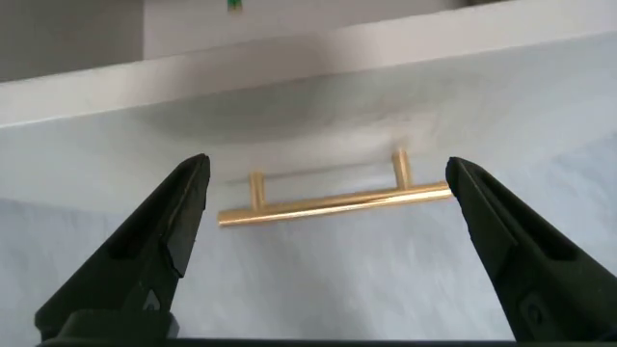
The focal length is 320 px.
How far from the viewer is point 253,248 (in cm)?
30.9

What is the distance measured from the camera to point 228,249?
31.1cm

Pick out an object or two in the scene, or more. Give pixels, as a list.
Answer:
- handle (332, 204)

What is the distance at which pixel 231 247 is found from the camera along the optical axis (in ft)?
1.013
